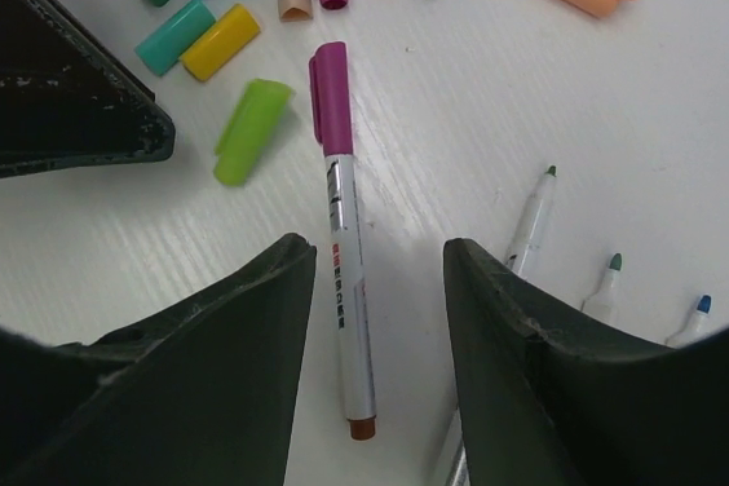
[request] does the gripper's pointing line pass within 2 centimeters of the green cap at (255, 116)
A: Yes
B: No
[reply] B
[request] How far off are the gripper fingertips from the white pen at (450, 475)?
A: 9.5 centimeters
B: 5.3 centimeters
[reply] A
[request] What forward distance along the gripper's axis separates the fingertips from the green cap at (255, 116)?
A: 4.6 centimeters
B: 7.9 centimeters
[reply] A
